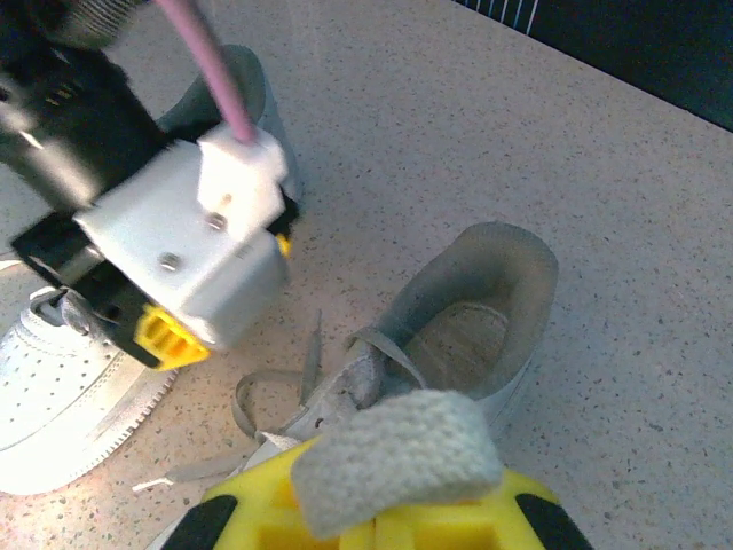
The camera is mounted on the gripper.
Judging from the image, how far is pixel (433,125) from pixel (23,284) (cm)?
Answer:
35.9
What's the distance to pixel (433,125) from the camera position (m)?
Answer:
0.413
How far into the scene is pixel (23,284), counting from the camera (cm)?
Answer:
33.2
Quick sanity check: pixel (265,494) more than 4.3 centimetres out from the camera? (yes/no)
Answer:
Yes.
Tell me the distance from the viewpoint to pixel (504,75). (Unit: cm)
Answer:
45.3
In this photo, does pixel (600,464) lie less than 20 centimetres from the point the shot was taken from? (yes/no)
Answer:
No.
